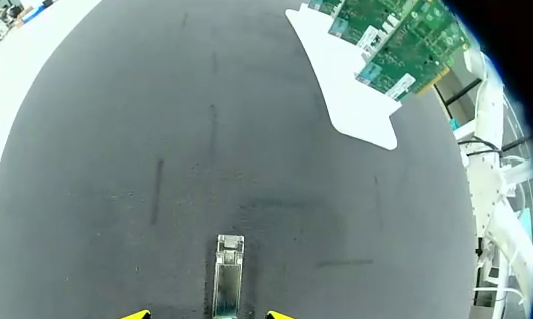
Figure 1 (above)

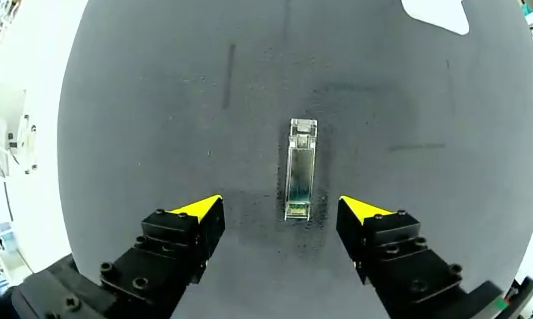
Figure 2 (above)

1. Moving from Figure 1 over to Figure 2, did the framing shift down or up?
Down.
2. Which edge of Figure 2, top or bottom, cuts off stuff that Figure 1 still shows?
Top.
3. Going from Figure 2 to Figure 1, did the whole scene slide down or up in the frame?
Down.
